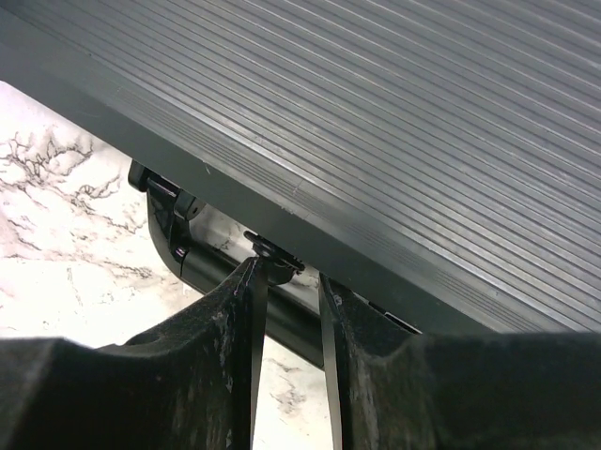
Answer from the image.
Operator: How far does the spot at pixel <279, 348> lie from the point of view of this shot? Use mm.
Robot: I'd estimate 204 mm.
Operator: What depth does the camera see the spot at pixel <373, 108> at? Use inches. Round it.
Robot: 4 in, roughly.
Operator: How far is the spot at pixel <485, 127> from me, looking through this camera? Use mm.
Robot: It's 98 mm away.
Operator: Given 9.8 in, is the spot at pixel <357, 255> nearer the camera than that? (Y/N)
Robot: Y
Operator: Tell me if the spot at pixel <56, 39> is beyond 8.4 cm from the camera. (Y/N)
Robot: Y
